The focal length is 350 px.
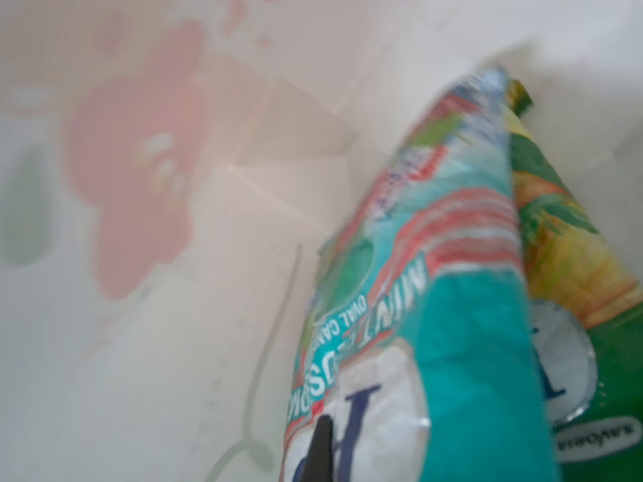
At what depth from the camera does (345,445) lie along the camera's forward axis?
0.256 feet

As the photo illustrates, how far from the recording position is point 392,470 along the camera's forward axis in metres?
0.066

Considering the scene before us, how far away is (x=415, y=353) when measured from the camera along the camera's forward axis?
7.6cm

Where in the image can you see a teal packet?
(430, 302)

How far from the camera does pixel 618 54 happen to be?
5.13 inches

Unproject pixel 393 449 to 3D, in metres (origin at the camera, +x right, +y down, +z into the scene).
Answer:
(0.014, 0.038, 0.068)

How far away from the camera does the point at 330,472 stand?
72mm

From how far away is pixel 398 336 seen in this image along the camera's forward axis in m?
0.082

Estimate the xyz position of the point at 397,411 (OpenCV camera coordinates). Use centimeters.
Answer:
(1.6, 3.3, 7.2)

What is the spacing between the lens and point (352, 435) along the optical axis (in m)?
0.076

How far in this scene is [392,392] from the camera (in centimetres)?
7.5
